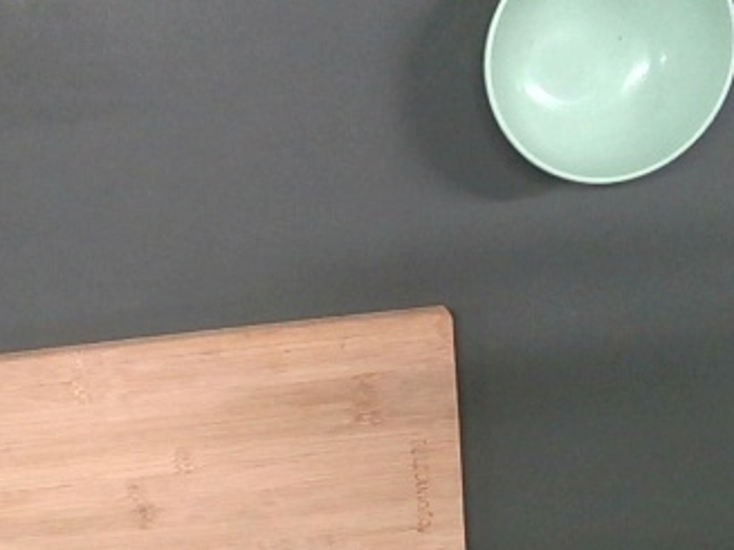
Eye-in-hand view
[request] Depth ordering question: pixel (117,367) in front of pixel (595,537) relative to the camera? Yes or no?
[reply] Yes
[request] Measure the straight-line distance from pixel (252,526) to pixel (46,147).
[reply] That's roughly 0.282 m.
[request] Quick sanity check: pixel (46,147) more than 0.7 m out from the camera? Yes or no?
[reply] No
